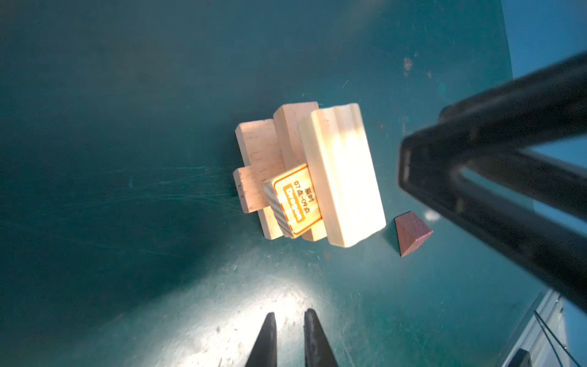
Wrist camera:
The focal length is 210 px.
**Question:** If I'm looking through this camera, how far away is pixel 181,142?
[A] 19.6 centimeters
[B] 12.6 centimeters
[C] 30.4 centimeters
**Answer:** [B]

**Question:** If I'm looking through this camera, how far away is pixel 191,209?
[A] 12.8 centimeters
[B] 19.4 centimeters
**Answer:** [A]

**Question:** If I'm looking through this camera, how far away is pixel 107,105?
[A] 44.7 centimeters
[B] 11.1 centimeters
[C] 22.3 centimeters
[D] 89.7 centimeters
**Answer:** [B]

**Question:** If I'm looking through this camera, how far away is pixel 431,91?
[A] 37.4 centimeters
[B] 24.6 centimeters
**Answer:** [B]

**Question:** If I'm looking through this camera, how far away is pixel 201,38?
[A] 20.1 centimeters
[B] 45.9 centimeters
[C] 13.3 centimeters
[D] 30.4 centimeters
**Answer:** [C]

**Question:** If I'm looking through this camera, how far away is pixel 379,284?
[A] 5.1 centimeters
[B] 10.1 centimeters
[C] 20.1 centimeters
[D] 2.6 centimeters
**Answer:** [C]

